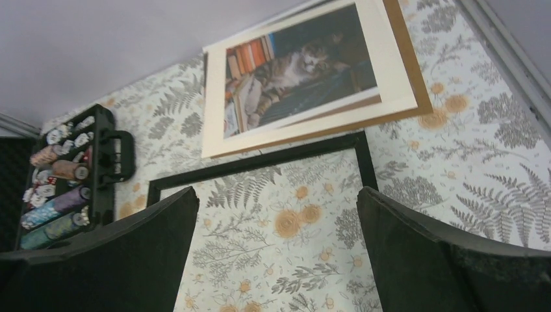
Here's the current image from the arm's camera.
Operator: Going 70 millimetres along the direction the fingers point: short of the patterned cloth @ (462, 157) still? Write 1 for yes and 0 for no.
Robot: 1
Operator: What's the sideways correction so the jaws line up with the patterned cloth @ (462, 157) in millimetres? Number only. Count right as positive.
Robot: 261
